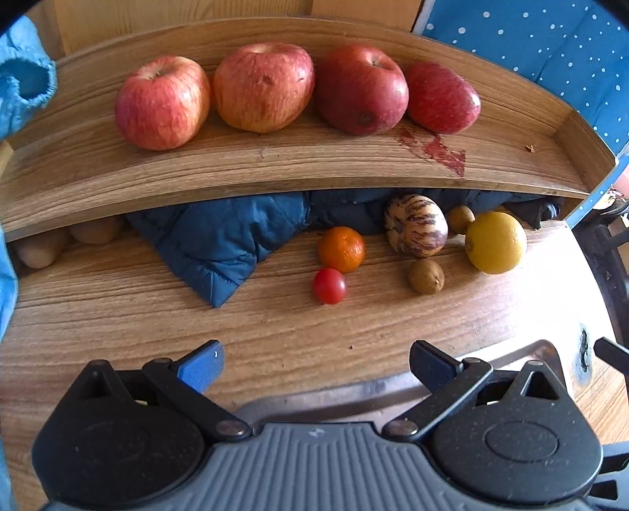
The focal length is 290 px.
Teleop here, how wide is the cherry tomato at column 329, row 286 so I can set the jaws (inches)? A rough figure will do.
1 in.
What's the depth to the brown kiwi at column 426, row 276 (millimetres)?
202 mm.
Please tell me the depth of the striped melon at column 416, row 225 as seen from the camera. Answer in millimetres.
196 mm.
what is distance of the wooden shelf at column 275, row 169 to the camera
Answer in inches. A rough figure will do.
7 in.
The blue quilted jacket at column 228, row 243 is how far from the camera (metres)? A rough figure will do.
0.18 m.
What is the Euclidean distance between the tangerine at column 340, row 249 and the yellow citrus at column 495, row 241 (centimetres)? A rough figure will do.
13 cm.
